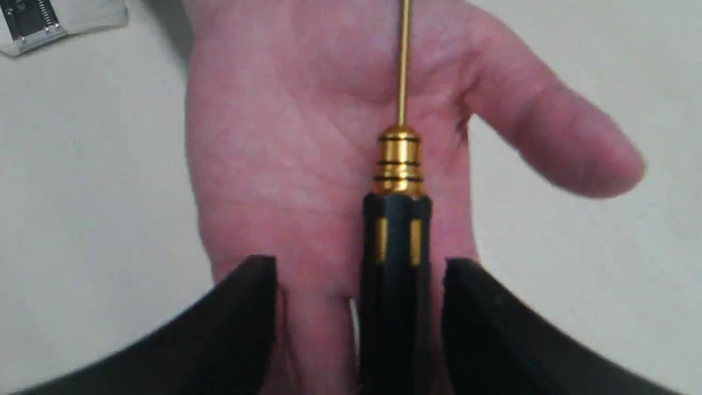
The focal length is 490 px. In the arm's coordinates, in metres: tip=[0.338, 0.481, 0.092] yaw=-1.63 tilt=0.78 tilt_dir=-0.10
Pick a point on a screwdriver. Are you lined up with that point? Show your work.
Screwdriver: pixel (397, 164)
Spot straight below the gripper: (360, 293)
Gap right in the picture ≈ 0.007 m
Gap up in the picture ≈ 0.027 m
Picture right, in the arm's axes = (cos(yaw), sin(yaw)) = (cos(-1.63), sin(-1.63)) = (-0.059, -0.998)
Picture up, in the arm's axes = (-sin(yaw), cos(yaw)) = (0.998, -0.059)
Move = gap right × picture right + gap up × picture up = 0.007 × (-0.059, -0.998) + 0.027 × (0.998, -0.059) = (0.027, -0.009) m
New position = tip + move = (0.338, 0.481) + (0.027, -0.009) = (0.365, 0.472) m
Length of the move = √(0.027² + (-0.009)²) = 0.028 m
Lined up (within 0.02 m)? 0.028 ≥ 0.02, so no
